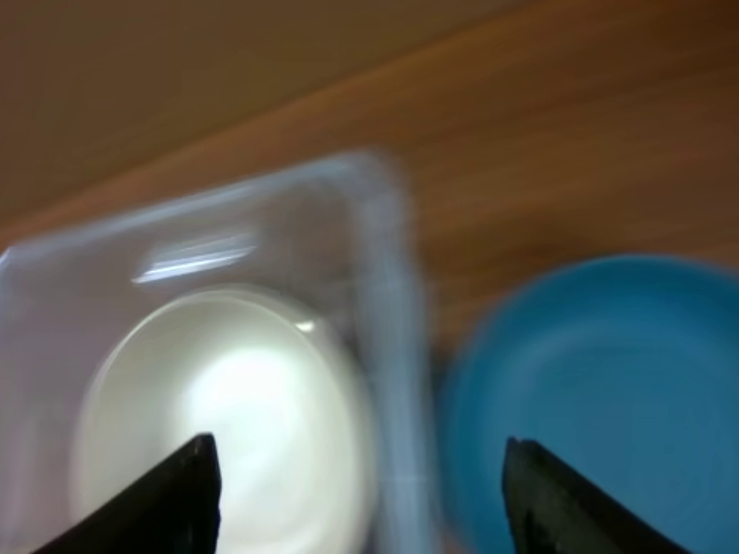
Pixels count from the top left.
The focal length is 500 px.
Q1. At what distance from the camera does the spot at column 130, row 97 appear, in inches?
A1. 17.1

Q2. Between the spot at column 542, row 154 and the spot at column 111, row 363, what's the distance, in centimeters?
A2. 34.6

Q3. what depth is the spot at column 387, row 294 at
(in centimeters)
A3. 22.5

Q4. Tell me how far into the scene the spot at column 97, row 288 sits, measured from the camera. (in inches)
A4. 14.0

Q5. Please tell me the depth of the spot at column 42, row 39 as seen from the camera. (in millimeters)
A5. 372

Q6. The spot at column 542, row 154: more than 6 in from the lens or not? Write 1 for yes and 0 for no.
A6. 1

